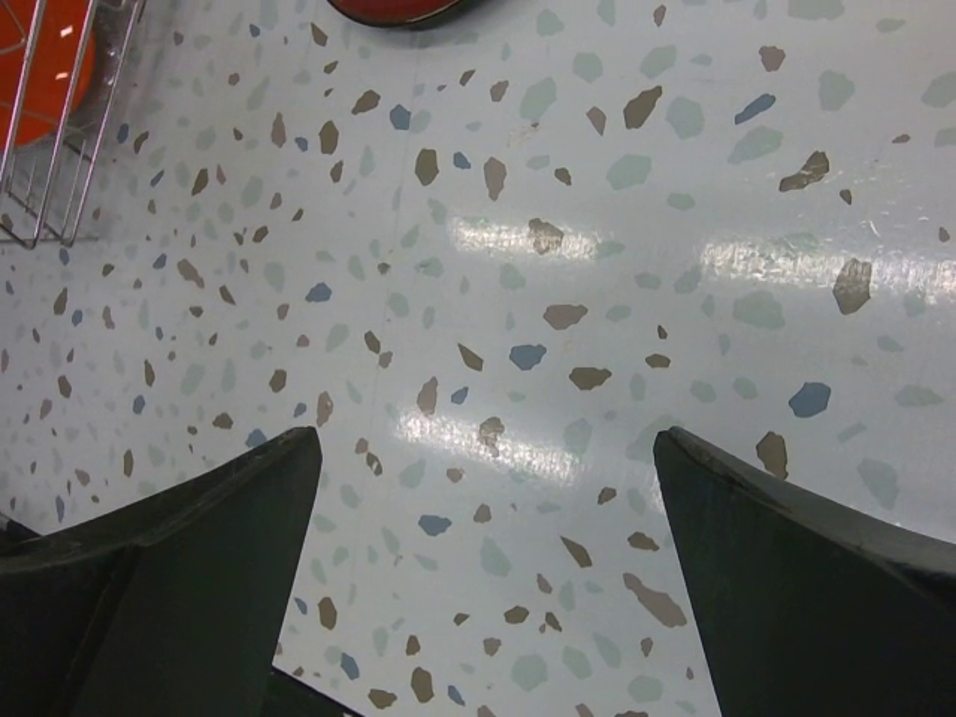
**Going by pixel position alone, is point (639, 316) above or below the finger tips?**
above

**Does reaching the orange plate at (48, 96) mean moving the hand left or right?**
left

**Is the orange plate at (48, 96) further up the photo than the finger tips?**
yes

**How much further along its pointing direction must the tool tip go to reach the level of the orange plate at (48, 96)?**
about 30.5 centimeters

